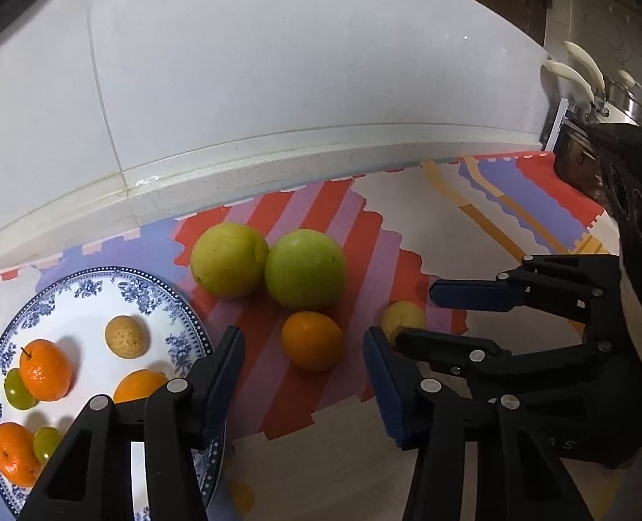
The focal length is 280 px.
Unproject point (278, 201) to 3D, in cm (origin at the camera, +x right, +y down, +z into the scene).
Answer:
(-3.8, -5.4, 24.7)

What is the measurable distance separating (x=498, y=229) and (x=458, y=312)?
13.8 centimetres

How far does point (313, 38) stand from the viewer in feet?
0.595

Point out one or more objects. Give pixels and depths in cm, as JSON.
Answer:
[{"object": "orange", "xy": [311, 340], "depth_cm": 13.6}, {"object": "plate", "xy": [189, 312], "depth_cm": 15.5}]

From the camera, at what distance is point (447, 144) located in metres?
0.313

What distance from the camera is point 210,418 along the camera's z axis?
0.226ft

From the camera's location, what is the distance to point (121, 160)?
17.9 centimetres

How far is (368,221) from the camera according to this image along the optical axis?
24.5cm

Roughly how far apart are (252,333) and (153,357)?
0.063 metres

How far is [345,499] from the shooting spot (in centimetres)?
9.8

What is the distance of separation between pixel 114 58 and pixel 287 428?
0.269 metres

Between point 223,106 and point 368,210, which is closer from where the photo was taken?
point 223,106

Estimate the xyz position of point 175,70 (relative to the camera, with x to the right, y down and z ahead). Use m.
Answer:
(-0.107, -0.144, 0.154)

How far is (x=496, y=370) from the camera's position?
87 millimetres

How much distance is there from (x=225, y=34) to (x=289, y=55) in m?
0.058

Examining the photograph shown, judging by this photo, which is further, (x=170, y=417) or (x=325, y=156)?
(x=325, y=156)

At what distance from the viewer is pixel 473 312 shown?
18.2 centimetres
